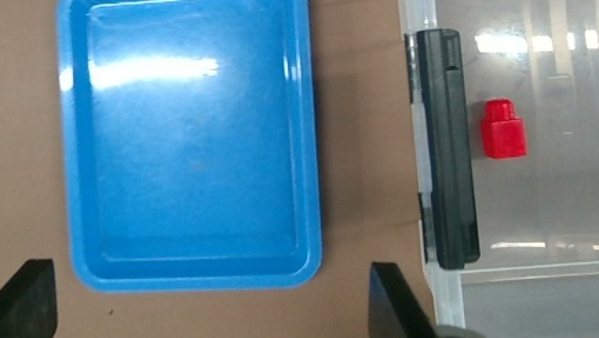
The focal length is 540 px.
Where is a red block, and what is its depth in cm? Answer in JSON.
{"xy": [504, 128], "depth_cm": 52.1}
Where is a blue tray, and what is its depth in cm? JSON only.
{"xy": [69, 140], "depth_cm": 56.7}
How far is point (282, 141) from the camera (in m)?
0.58
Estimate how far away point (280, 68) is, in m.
0.57
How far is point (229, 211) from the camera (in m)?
0.58
